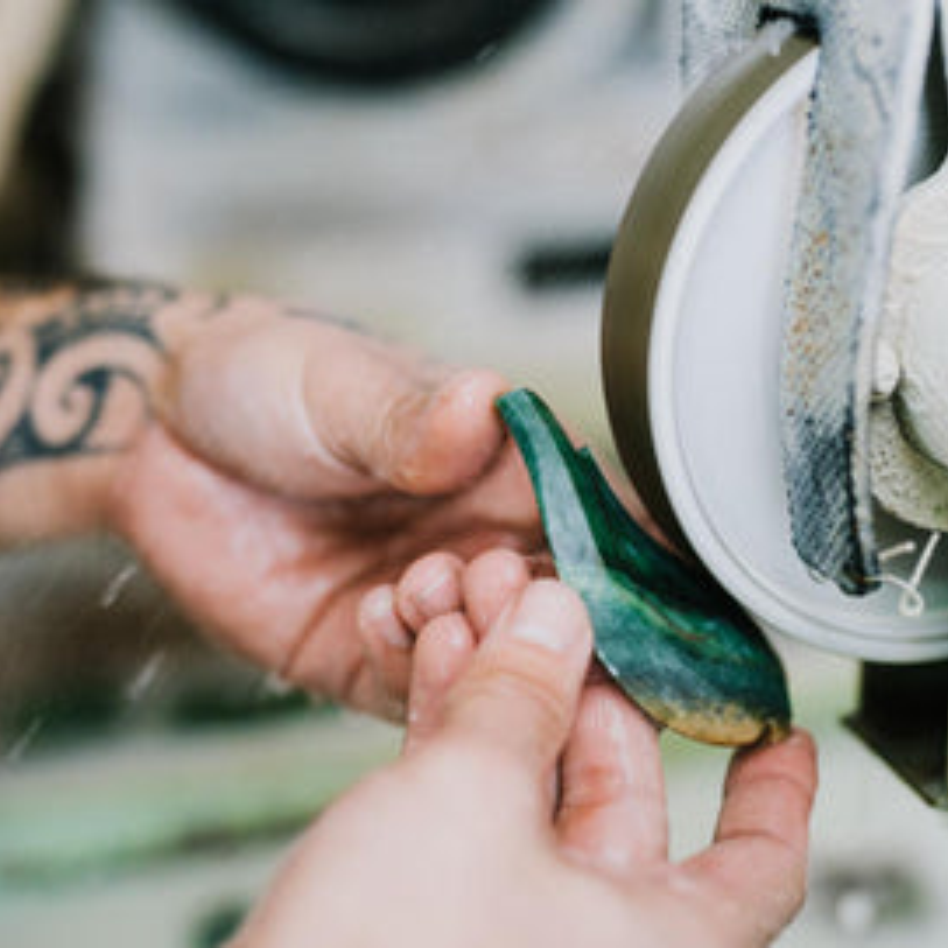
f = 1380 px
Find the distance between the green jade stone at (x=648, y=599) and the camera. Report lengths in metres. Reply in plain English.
About 0.378 meters from the camera.
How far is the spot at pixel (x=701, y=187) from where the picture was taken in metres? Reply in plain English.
The camera is 0.341 meters from the spot at pixel (x=701, y=187).
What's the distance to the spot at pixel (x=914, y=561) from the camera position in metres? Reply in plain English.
Maybe 0.385 meters.
